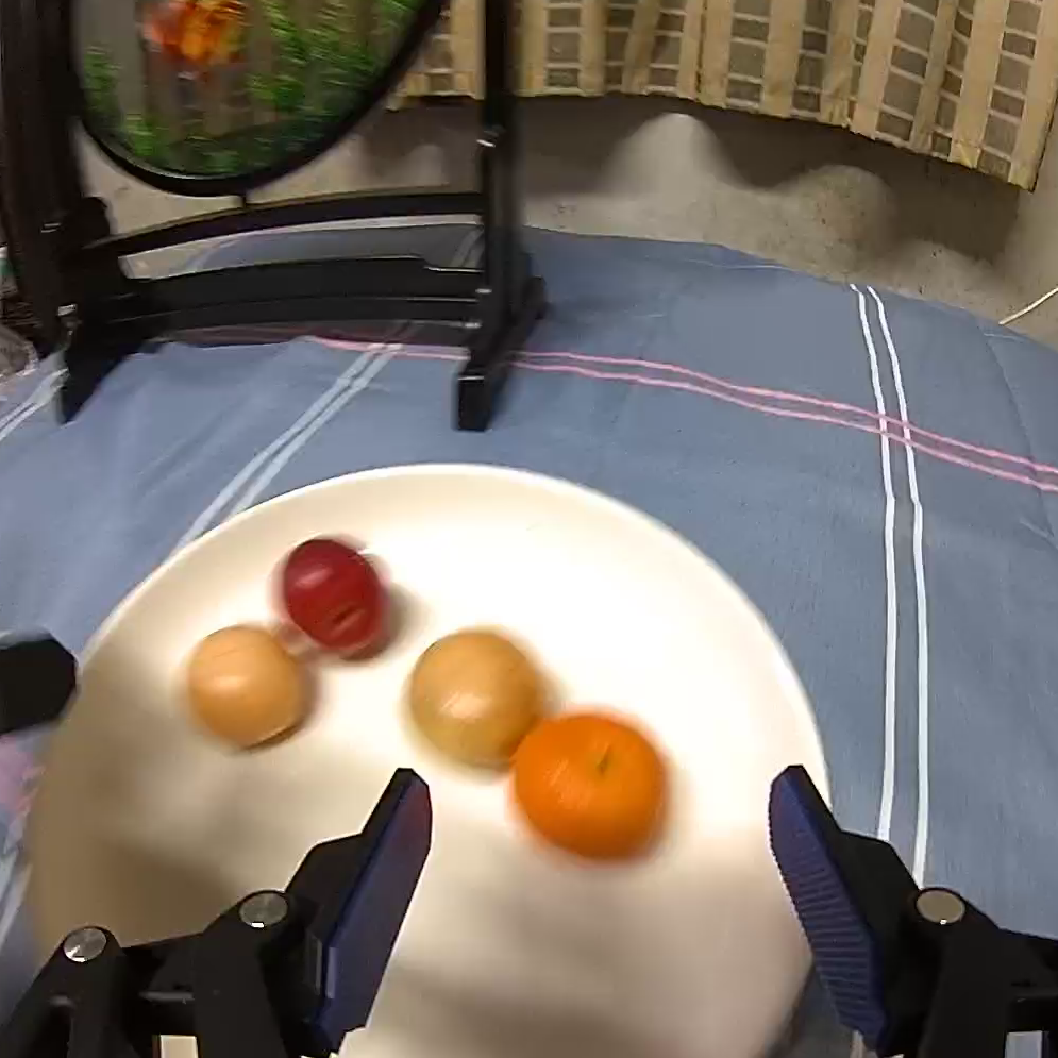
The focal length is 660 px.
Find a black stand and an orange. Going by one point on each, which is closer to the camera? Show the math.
Black stand: at (294, 291), depth ≈ 34.7 cm
Orange: at (588, 786), depth ≈ 16.3 cm
Depths: 16.3 < 34.7
Answer: orange
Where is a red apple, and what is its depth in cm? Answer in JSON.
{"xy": [333, 597], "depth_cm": 19.9}
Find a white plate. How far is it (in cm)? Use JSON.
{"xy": [506, 1036], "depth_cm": 14.9}
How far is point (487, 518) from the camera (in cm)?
24.3
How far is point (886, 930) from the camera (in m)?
0.071
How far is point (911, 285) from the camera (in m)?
0.800
